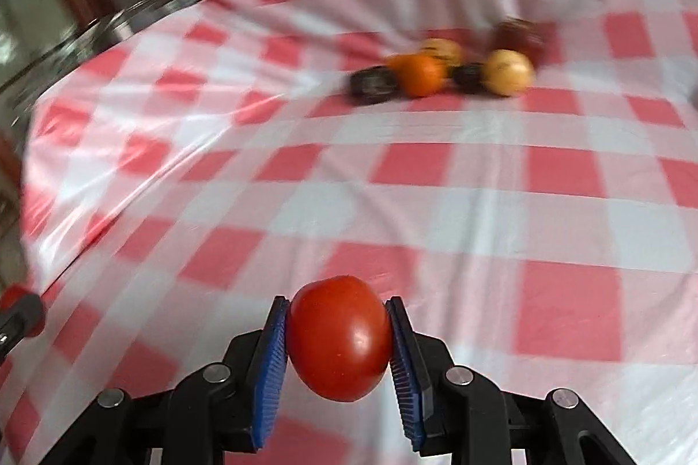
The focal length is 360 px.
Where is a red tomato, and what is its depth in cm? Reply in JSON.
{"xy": [339, 333], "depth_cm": 9.6}
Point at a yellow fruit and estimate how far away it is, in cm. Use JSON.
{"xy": [506, 70], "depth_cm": 27.3}
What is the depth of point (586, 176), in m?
0.199
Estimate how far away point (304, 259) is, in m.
0.223
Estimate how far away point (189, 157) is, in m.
0.404
